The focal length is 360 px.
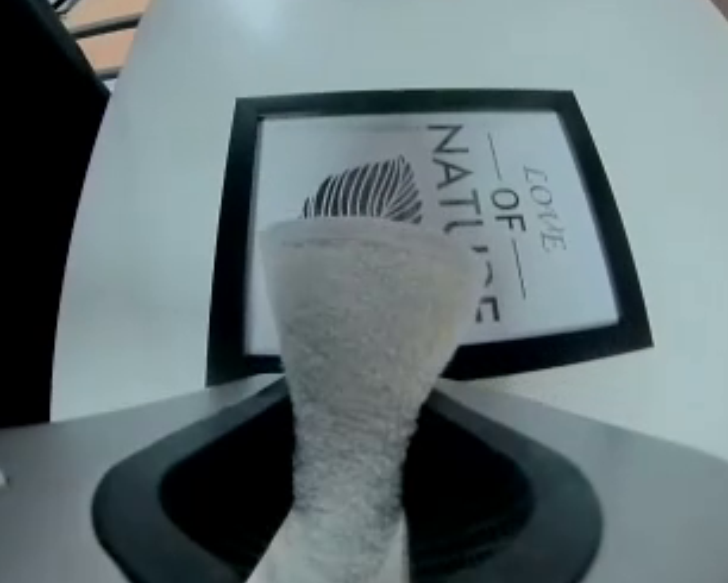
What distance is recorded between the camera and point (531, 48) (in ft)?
0.617

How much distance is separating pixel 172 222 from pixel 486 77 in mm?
196

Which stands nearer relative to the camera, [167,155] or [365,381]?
[365,381]

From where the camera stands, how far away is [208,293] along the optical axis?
0.515 ft

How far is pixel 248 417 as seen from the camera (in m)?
0.082

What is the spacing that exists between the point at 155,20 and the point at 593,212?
1.052 feet

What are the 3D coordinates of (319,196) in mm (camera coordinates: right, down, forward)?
(-21, -45, 167)

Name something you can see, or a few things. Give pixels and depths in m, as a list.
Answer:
- pale cloth (358, 343): 0.092 m

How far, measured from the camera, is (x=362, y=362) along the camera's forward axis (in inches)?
3.64

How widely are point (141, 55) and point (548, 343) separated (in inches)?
11.73

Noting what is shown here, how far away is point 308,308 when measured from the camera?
92 millimetres

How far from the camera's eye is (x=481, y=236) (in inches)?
6.50

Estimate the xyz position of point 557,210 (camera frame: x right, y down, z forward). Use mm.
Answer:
(100, -38, 167)

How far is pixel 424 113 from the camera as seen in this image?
17.7 centimetres

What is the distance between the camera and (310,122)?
6.86 inches

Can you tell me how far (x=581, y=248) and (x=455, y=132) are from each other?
0.294ft

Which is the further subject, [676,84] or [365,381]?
[676,84]
